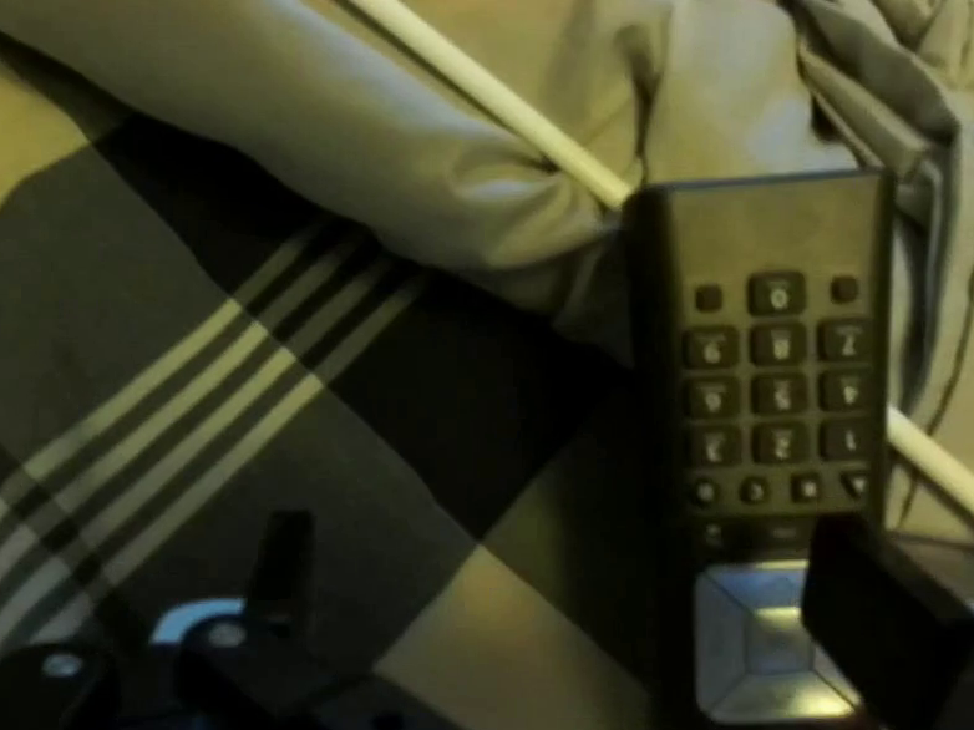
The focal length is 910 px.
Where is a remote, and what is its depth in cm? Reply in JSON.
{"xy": [756, 253], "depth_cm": 18.2}
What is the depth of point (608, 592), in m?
0.237
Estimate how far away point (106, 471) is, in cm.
23.2
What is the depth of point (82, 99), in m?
0.260
